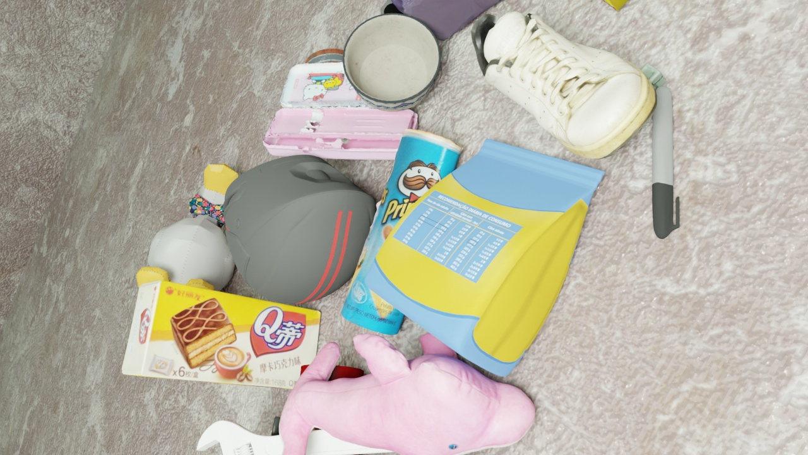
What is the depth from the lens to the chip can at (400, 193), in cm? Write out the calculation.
Edge pixels: (434, 134), (366, 329)
Physical span across the view ~ 23.8 cm
Span in the image = sqrt((434 - 366)**2 + (329 - 134)**2) = 207 px
Focal length ~ 580 px
Depth = focal length * physical span / span in the image = 580 * 23.8 / 207 = 66.7 cm
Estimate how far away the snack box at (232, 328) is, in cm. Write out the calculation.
Edge pixels: (131, 326), (317, 348)
Physical span across the view ~ 23.8 cm
Span in the image = sqrt((317 - 131)**2 + (348 - 326)**2) = 187 px
Depth = focal length * physical span / span in the image = 580 * 23.8 / 187 = 73.8 cm
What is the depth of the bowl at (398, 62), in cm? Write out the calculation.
Edge pixels: (343, 62), (441, 62)
Physical span across the view ~ 11.9 cm
Span in the image = 441 - 343 = 98 px
Depth = focal length * physical span / span in the image = 580 * 11.9 / 98 = 70.4 cm
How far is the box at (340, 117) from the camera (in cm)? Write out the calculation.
Edge pixels: (273, 118), (417, 126)
Physical span across the view ~ 19.2 cm
Span in the image = sqrt((417 - 273)**2 + (126 - 118)**2) = 144 px
Depth = focal length * physical span / span in the image = 580 * 19.2 / 144 = 77.3 cm
